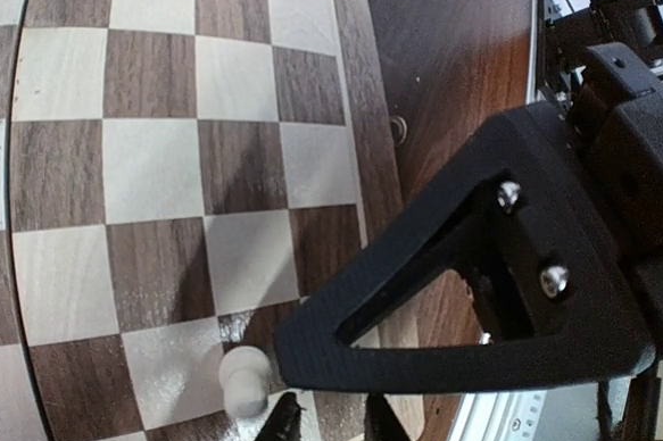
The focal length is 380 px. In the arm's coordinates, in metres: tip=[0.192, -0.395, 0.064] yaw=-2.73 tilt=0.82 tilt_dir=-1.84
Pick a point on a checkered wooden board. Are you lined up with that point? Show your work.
Checkered wooden board: at (184, 188)
Where the gripper would land if lowered straight down: (281, 383)
Offset right in the picture: about -0.035 m
Offset up in the picture: about 0.062 m
Picture right, in the arm's axes = (cos(yaw), sin(yaw)) = (cos(-2.73), sin(-2.73)) = (-0.916, -0.400)
Picture up, in the arm's axes = (-sin(yaw), cos(yaw)) = (0.400, -0.916)
Move = offset right * picture right + offset up * picture up = -0.035 * (-0.916, -0.400) + 0.062 * (0.400, -0.916) = (0.057, -0.043) m
New position = tip + move = (0.192, -0.395) + (0.057, -0.043) = (0.249, -0.438) m
Distance to move = sqrt(0.057^2 + (-0.043)^2) = 0.071 m
Lined up (within 0.02 m)? 0.071 >= 0.02, so no
